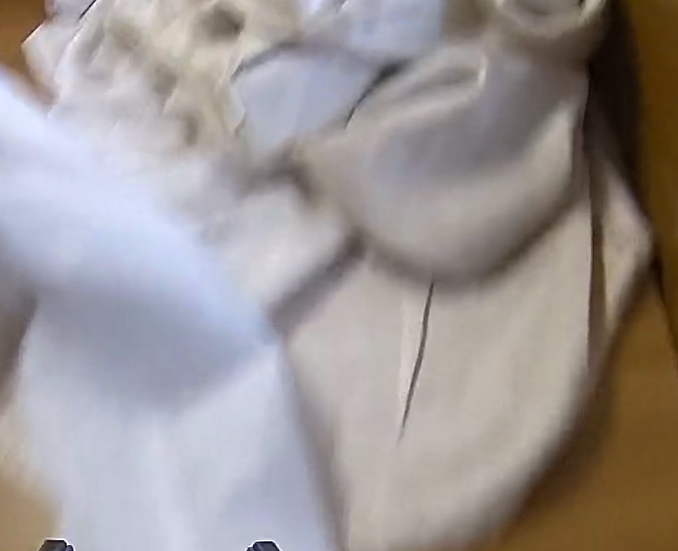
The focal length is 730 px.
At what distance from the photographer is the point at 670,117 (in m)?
0.251

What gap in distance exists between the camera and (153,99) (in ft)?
1.259

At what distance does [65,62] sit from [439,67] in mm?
244

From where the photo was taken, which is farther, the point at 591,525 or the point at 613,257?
the point at 613,257

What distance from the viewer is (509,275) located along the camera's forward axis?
11.10 inches

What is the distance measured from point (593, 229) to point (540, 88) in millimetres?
58

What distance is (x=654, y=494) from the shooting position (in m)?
0.235

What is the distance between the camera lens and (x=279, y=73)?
312 millimetres

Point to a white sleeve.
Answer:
(161, 443)

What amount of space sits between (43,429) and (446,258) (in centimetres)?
17.4

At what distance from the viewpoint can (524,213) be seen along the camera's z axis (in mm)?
283

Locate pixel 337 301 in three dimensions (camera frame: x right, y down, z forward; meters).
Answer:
(-0.001, 0.010, 0.293)

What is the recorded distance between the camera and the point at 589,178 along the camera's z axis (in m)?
0.289

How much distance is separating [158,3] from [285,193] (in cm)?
14.6

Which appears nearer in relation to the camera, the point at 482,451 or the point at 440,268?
the point at 482,451

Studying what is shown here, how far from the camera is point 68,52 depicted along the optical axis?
1.371ft

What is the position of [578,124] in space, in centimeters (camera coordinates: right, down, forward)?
(9.8, -6.2, 28.3)
